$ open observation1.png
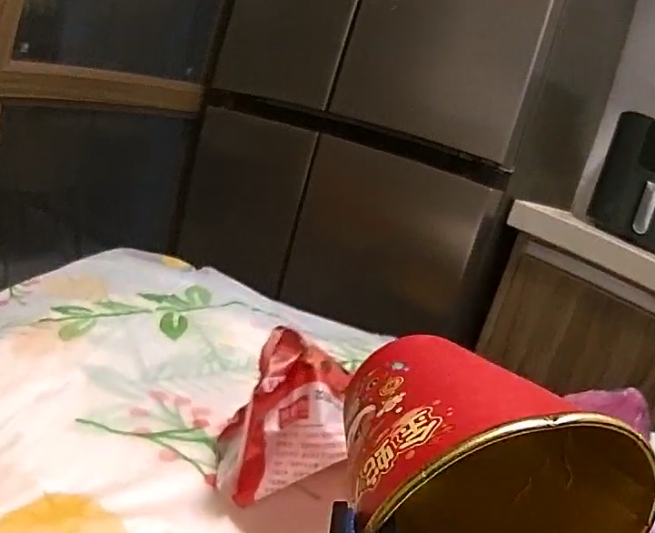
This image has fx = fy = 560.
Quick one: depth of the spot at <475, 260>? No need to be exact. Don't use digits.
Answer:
Ninety-three centimetres.
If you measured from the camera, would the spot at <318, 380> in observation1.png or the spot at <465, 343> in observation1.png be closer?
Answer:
The spot at <318, 380> in observation1.png.
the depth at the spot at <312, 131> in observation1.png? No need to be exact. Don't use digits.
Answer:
One hundred seven centimetres.
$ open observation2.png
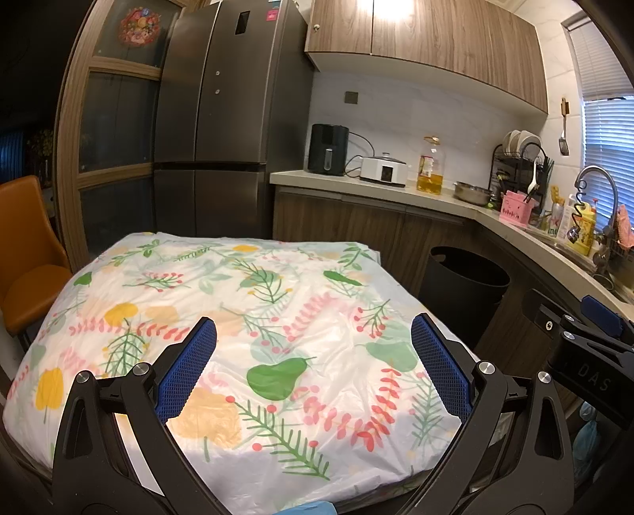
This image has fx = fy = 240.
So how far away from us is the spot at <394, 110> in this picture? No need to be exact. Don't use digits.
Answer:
One hundred thirty-two centimetres.
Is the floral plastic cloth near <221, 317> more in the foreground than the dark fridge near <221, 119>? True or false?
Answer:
True.
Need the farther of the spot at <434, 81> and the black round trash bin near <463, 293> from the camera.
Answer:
The spot at <434, 81>.
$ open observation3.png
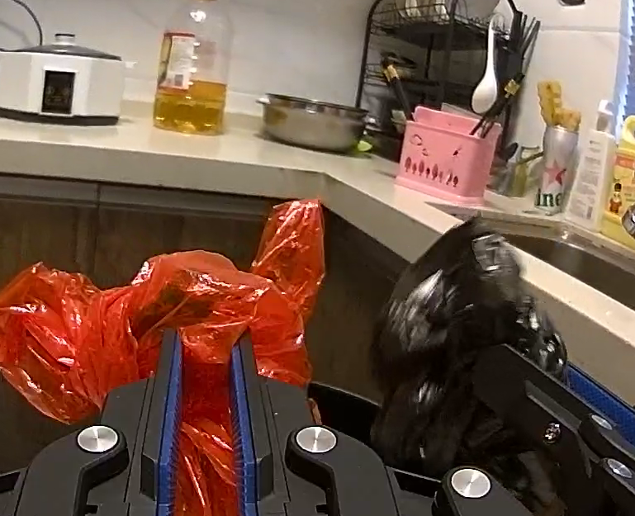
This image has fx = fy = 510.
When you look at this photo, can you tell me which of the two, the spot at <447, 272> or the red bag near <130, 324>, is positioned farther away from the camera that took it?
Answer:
The spot at <447, 272>.
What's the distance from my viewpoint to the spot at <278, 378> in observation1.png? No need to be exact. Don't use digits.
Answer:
Twenty-four centimetres.
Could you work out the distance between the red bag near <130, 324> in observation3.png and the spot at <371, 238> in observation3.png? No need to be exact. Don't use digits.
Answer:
Fifty-seven centimetres.
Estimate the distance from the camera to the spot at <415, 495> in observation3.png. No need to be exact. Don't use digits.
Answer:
Eight centimetres.
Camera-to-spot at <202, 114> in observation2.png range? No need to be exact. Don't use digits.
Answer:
Ninety-two centimetres.
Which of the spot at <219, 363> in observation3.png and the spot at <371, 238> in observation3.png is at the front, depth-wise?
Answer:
The spot at <219, 363> in observation3.png.
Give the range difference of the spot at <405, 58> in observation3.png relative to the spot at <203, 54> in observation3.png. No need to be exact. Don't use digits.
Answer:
Twenty-nine centimetres.
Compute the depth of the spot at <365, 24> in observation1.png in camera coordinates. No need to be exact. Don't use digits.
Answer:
Ninety-eight centimetres.
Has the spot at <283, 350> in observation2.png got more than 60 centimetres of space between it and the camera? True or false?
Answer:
False.
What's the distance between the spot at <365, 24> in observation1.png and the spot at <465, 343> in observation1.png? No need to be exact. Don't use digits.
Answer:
Sixty-four centimetres.
